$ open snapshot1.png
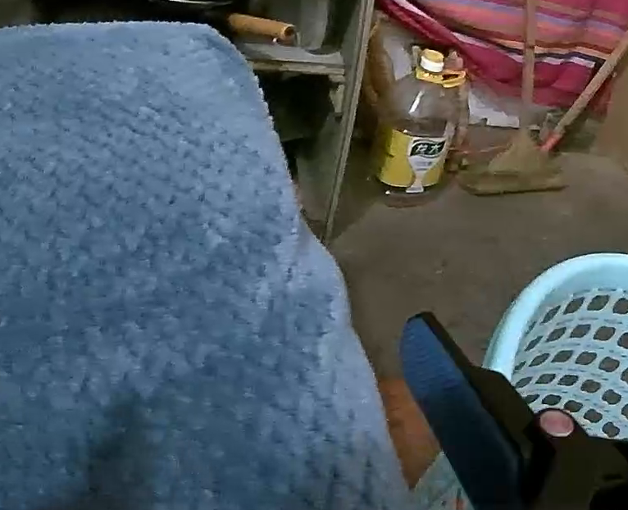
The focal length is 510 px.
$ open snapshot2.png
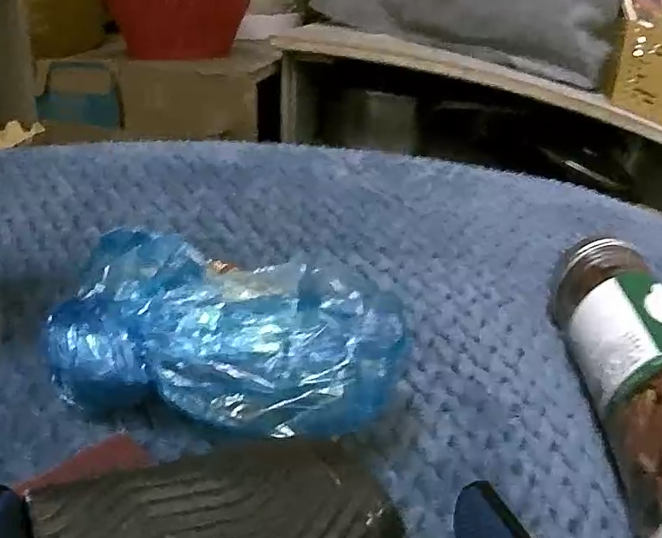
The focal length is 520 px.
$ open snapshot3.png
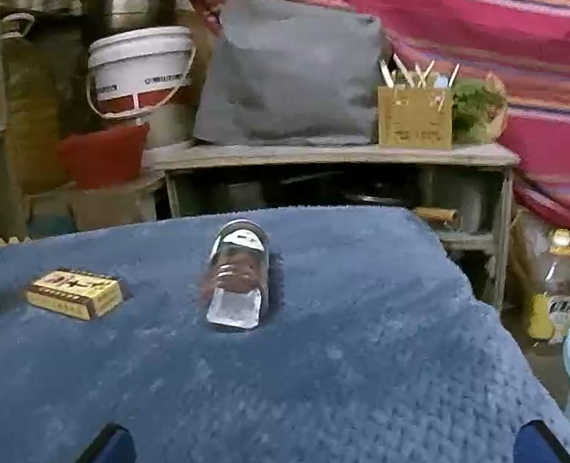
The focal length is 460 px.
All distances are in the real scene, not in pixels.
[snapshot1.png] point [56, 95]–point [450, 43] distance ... 1092 mm
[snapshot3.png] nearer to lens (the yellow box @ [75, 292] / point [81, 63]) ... the yellow box @ [75, 292]
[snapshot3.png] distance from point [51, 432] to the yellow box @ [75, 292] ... 194 mm
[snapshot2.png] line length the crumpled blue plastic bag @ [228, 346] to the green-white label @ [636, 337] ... 163 mm
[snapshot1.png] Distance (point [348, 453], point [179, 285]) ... 96 mm
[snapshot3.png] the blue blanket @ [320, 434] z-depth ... 244 mm
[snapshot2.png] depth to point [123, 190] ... 316 mm
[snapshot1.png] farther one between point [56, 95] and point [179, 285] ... point [56, 95]
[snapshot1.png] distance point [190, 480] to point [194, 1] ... 683 mm
